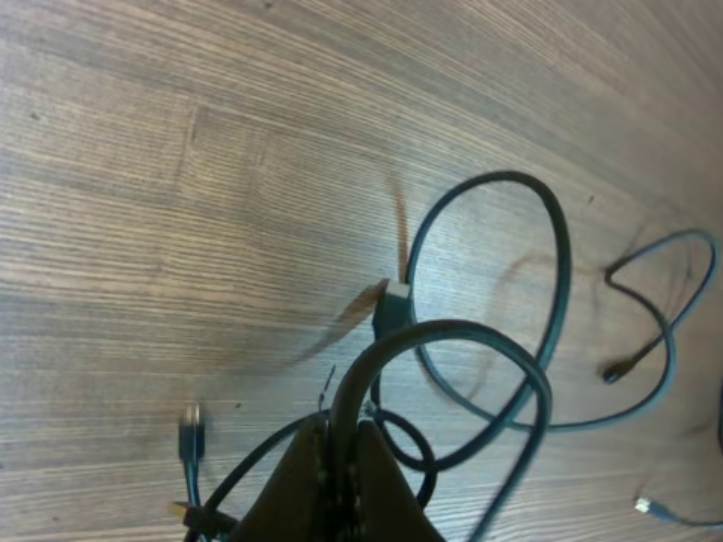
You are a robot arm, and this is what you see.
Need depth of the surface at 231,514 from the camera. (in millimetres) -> 286 millimetres
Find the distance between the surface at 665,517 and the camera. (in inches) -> 24.8 inches
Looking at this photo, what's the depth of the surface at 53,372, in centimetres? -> 21.8 centimetres
